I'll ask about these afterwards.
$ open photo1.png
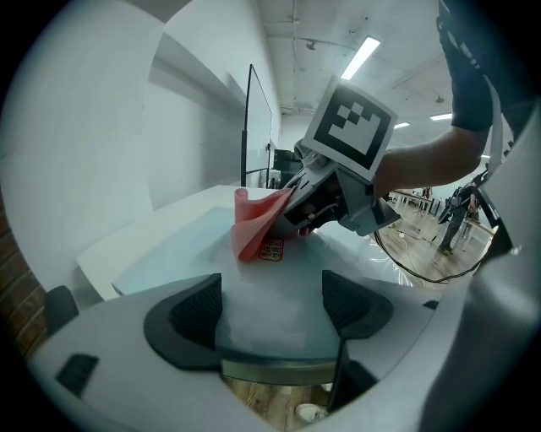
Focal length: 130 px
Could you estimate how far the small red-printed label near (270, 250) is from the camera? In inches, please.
6.3 inches
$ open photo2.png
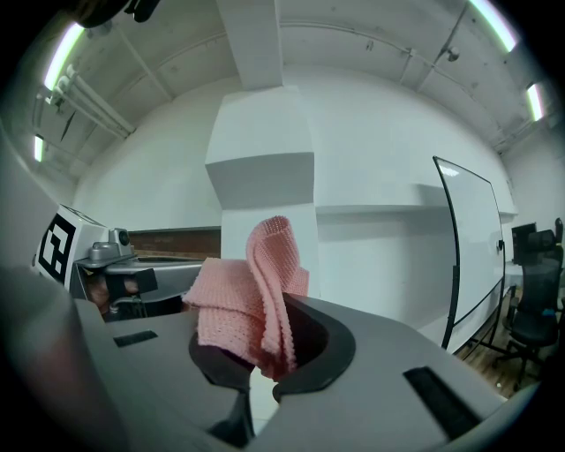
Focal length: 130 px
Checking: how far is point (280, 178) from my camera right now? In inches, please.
18.3 inches
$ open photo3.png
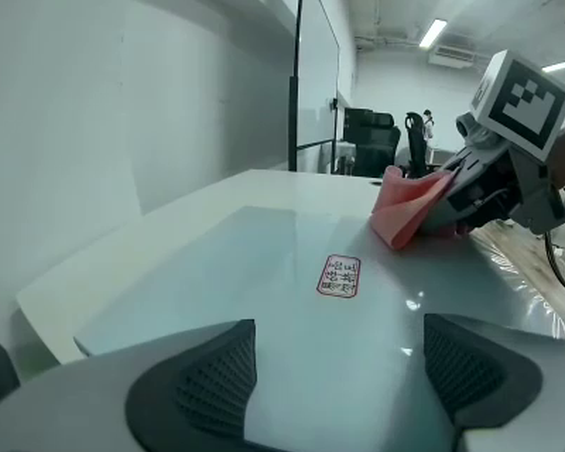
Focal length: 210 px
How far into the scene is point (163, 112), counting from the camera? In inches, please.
24.6 inches
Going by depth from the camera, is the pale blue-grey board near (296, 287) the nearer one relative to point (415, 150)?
yep
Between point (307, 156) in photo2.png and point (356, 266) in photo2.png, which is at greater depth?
point (356, 266) in photo2.png
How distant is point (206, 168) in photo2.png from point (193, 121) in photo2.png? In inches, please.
30.6 inches
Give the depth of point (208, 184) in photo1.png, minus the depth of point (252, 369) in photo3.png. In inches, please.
34.1 inches
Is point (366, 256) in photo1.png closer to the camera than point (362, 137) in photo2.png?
yep
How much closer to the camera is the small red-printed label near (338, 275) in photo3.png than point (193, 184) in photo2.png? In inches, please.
18.6 inches
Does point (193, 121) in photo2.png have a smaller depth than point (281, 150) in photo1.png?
yep
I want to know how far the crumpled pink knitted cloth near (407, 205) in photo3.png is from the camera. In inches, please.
6.7 inches
